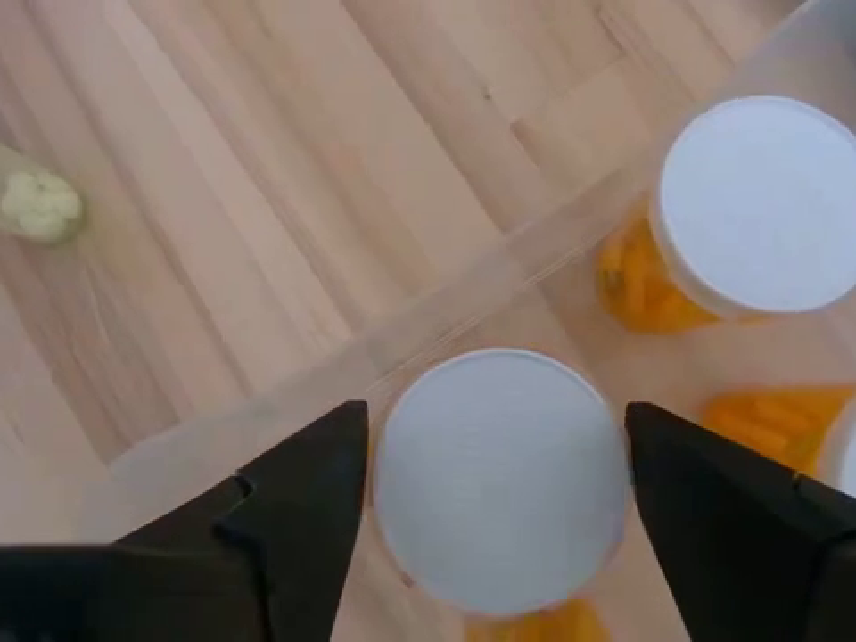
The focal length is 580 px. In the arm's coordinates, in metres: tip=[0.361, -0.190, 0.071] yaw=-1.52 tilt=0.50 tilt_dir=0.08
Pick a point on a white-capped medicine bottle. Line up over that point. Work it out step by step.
White-capped medicine bottle: pixel (500, 468)
Going straight down, the gripper lands at: (506, 425)
Offset right in the image ≈ -0.001 m
Offset up in the image ≈ -0.007 m
Image right, in the arm's axes = (cos(yaw), sin(yaw)) = (cos(-1.52), sin(-1.52)) = (0.051, -0.999)
Image up, in the arm's axes = (-sin(yaw), cos(yaw)) = (0.999, 0.051)
Move = offset right · image right + offset up · image up = -0.001 · (0.051, -0.999) + (-0.007) · (0.999, 0.051) = (-0.007, 0.001) m
Goal = tip + move = (0.361, -0.190) + (-0.007, 0.001) = (0.354, -0.189) m
Length of the move = √((-0.007)² + 0.001²) = 0.007 m
Lined up before the move (within 0.02 m)? 0.007 < 0.02, so yes
